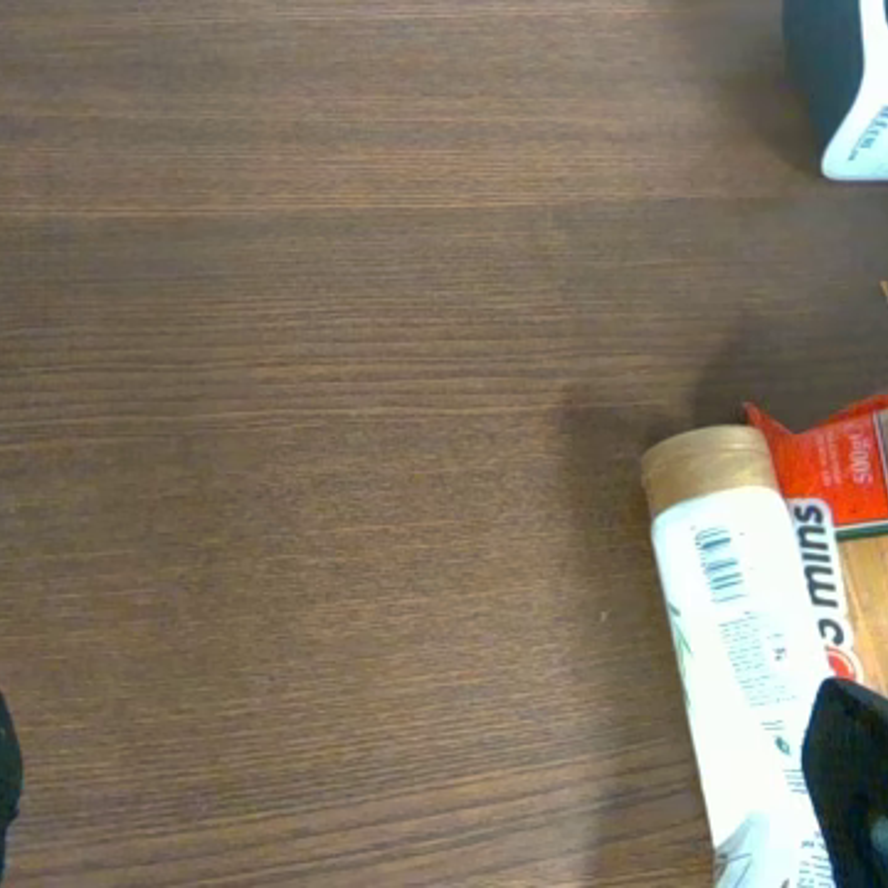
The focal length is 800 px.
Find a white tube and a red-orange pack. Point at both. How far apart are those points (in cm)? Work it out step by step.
White tube: pixel (751, 657), depth ≈ 27.2 cm
Red-orange pack: pixel (876, 467), depth ≈ 29.4 cm
Difference across the image ≈ 8.5 cm
Depth difference = 29.4 - 27.2 = 2.2 cm
Total distance = √(difference across the image² + depth difference²) = √(8.5² + 2.2²) = 8.8 cm
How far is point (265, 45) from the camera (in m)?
0.40
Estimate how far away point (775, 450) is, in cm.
32.3
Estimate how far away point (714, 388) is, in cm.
35.5
